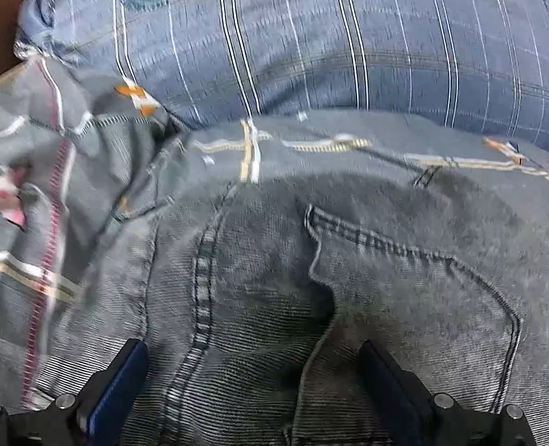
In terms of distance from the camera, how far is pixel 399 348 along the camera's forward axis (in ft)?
0.390

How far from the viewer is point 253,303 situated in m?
0.117

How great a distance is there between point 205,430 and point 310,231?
0.336 ft

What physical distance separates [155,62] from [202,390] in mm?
402

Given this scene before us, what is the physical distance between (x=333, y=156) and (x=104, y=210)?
0.715 feet

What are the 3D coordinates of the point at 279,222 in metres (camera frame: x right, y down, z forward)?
(0.002, 0.000, 0.143)

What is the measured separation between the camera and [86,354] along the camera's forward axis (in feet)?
0.360

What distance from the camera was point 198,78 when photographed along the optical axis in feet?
1.152

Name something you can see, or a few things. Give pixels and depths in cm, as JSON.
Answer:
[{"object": "blue plaid pillow", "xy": [345, 39], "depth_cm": 32.8}]

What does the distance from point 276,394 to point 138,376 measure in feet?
0.175

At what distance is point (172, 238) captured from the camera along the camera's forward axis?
5.74 inches

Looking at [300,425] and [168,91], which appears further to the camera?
[168,91]

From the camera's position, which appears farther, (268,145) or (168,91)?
(168,91)

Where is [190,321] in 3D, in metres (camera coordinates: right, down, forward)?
(-0.036, 0.042, 0.113)

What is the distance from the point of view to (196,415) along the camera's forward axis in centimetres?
8.6

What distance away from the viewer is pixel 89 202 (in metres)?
0.209

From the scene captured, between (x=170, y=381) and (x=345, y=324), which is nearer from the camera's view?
(x=170, y=381)

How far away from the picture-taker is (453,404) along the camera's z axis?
59mm
